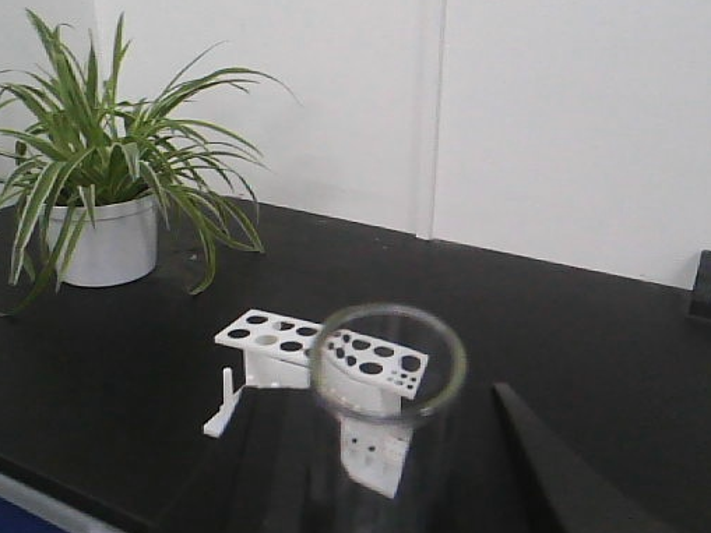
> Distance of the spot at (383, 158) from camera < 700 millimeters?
No
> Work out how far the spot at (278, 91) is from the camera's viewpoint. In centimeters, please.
The camera is 125.1 centimeters from the spot at (278, 91).
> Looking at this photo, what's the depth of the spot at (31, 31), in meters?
The depth is 1.274 meters.
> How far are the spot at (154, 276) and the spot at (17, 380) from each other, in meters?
0.280 meters
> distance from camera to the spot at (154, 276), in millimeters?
1037 millimeters or so.
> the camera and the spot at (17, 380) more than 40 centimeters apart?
Yes
